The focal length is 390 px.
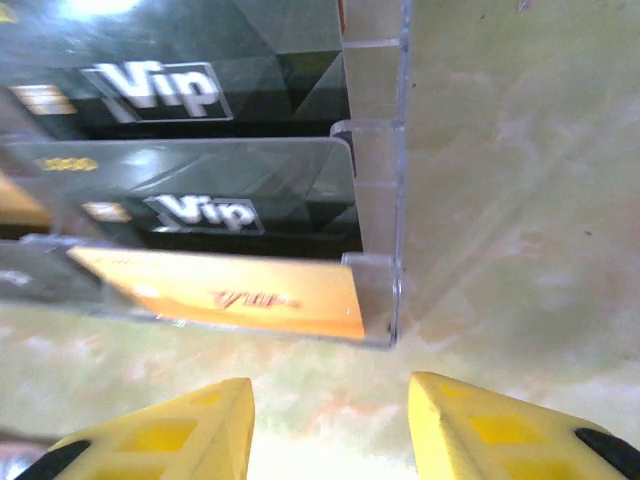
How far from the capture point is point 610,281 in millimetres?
127

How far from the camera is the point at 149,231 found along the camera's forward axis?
0.120 m

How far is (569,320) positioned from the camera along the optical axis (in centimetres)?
12.9

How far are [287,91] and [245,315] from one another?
0.085m

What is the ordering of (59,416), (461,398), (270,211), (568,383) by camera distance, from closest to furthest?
(461,398)
(270,211)
(568,383)
(59,416)

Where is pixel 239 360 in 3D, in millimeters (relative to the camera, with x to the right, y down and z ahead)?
(-33, 47, 154)

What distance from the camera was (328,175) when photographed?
0.086 meters

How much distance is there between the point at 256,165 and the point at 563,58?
0.392 feet

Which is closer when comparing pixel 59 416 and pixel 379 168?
pixel 379 168

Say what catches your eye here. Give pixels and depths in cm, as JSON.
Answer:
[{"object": "gold card", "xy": [230, 291], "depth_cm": 12.3}]

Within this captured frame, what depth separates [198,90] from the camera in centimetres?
8.4

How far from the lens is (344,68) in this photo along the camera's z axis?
0.075m

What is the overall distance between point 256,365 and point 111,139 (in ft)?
0.314

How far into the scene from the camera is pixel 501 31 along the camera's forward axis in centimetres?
13.9

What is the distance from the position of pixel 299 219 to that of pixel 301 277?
0.016 meters

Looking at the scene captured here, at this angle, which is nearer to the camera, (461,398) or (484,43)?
(461,398)

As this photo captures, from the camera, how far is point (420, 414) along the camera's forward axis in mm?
83

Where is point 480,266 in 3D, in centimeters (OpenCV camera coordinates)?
(5.5, 0.9, 13.7)
